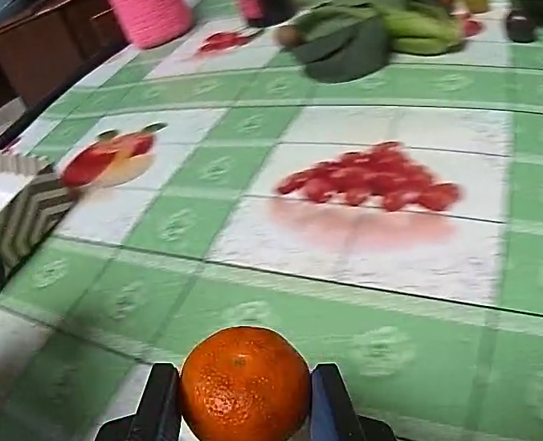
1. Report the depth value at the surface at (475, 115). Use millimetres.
272 millimetres
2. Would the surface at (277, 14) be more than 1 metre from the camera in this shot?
no
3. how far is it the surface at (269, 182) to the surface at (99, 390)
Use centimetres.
14.2 centimetres
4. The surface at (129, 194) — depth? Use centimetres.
30.6 centimetres
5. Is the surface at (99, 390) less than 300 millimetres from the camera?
yes
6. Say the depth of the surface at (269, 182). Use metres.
0.273 metres
